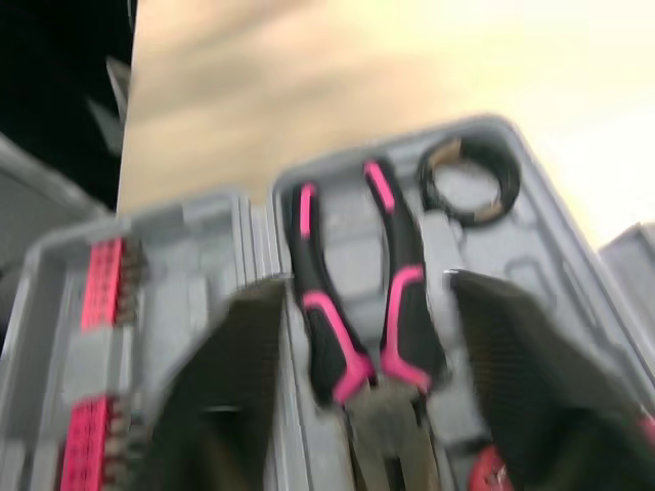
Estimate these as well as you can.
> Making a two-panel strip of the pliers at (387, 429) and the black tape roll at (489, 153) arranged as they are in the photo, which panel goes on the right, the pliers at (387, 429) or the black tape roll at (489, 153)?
the black tape roll
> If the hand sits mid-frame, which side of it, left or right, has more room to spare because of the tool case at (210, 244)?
right
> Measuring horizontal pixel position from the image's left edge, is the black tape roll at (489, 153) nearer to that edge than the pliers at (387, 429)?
no
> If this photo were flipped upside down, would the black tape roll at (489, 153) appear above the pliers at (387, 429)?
no
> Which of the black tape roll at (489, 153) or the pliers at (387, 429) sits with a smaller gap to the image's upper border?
the black tape roll
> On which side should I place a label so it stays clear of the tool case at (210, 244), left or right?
right
